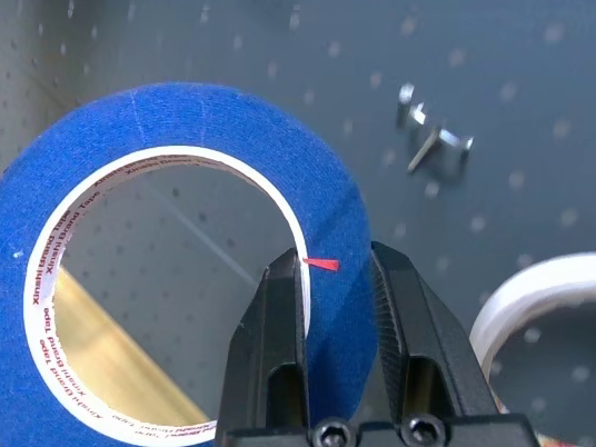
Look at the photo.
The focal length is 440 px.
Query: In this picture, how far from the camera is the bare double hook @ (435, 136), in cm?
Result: The bare double hook @ (435, 136) sits about 20.9 centimeters away.
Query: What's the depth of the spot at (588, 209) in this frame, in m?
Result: Roughly 0.186 meters.
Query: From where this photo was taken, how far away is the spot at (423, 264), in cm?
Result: I'd estimate 23.0 centimeters.
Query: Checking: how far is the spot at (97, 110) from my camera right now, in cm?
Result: It's roughly 12.0 centimeters from the lens.
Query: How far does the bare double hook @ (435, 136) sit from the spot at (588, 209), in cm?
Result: Around 7.4 centimeters.
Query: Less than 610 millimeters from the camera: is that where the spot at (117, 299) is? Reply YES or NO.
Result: YES
